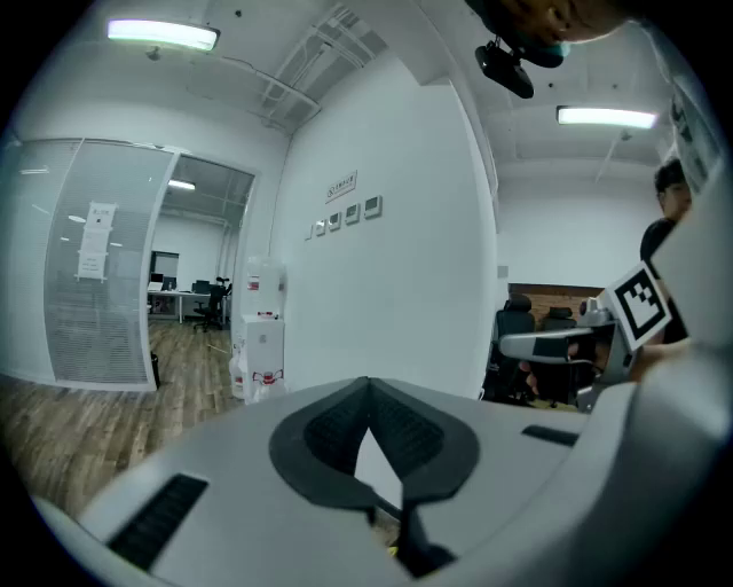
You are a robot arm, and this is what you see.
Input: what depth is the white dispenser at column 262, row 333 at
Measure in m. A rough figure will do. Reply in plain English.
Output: In camera coordinates, the white dispenser at column 262, row 333 has a depth of 1.13 metres.
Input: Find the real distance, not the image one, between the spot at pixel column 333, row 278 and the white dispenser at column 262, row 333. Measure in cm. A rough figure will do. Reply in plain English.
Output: A straight line from the spot at pixel column 333, row 278 to the white dispenser at column 262, row 333 would be 73 centimetres long.
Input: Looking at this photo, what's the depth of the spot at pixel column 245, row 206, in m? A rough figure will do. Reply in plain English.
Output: In this image, the depth of the spot at pixel column 245, row 206 is roughly 1.56 metres.
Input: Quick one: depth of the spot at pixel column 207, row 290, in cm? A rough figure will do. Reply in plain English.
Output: From the viewpoint of this photo, the spot at pixel column 207, row 290 is 312 centimetres away.
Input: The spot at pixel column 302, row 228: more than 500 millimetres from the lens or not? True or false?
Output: true
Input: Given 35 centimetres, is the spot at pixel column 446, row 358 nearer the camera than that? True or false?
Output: false
